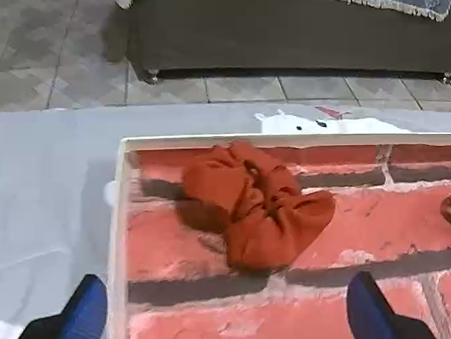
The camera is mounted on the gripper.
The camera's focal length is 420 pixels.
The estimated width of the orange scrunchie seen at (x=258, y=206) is 4 inches.
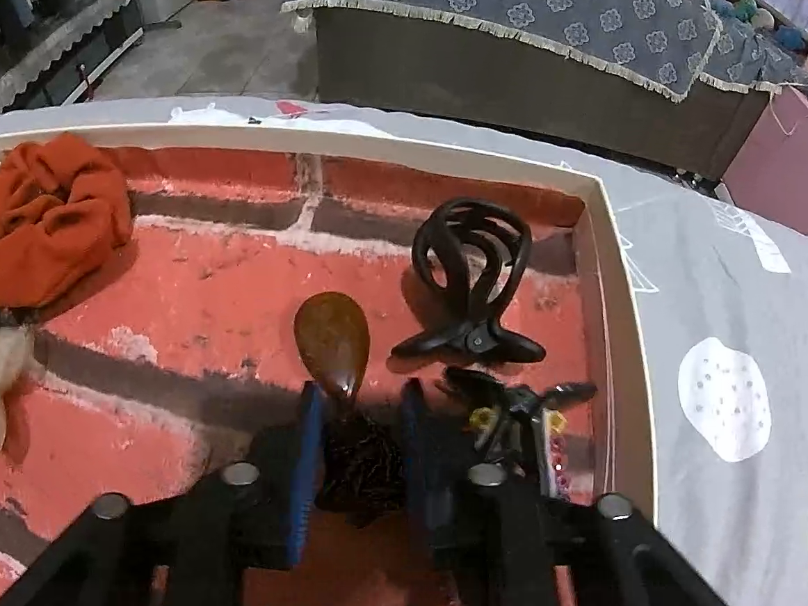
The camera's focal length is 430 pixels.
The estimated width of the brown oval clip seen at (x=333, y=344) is 1 inch.
